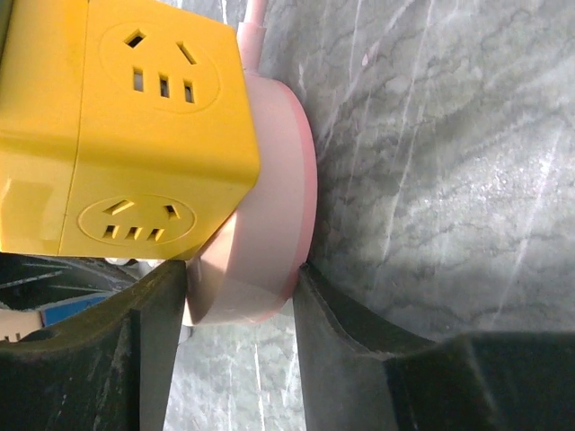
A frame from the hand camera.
Which side of the pink round socket block located at <244, 265>, right or left from the camera's view, is nearer to the yellow cube socket for a hand to reach in?

Left

If pixels are streamed from the bottom row upward, does the pink round socket block located at <244, 265> arrive after the yellow cube socket?

No

If a scanner read this picture from top to bottom, which of the pink round socket block located at <244, 265> or the yellow cube socket would get scanned last?

The pink round socket block

A point further along the ray from the yellow cube socket past the pink round socket block located at <244, 265> lies on which side of the pink round socket block located at <244, 265>, left or right?

Right

